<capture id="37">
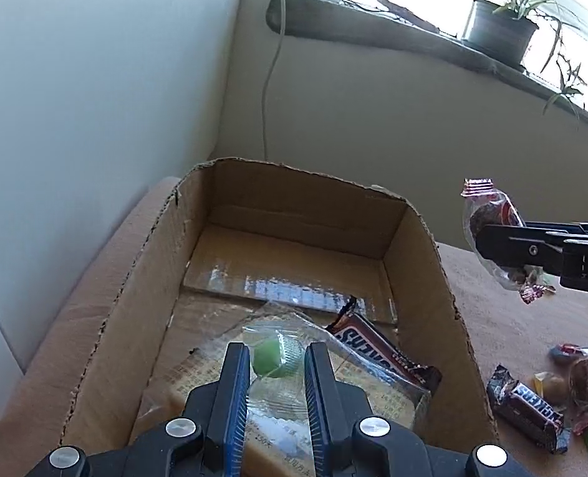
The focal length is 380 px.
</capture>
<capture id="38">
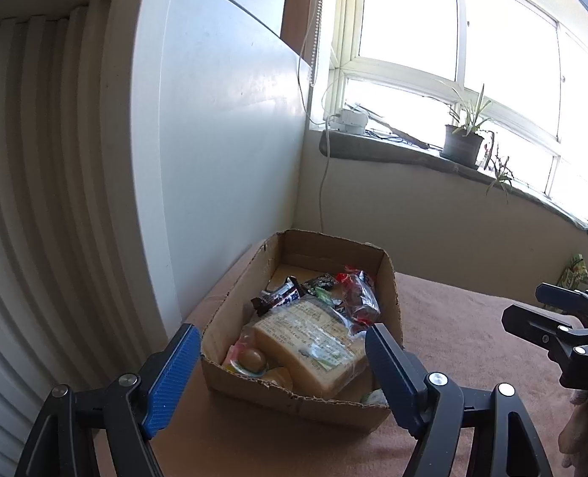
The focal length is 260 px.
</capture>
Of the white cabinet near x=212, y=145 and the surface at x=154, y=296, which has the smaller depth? The surface at x=154, y=296.
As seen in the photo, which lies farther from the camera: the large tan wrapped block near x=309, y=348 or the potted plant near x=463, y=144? The potted plant.
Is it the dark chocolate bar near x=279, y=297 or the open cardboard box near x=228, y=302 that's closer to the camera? The open cardboard box.
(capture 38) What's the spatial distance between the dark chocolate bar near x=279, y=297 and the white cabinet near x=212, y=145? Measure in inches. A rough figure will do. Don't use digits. Eight inches.
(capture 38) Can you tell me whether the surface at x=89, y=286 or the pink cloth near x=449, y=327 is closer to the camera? The surface at x=89, y=286.
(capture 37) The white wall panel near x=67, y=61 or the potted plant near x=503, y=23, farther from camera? The potted plant.
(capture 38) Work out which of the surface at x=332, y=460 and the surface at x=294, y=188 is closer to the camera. The surface at x=332, y=460.
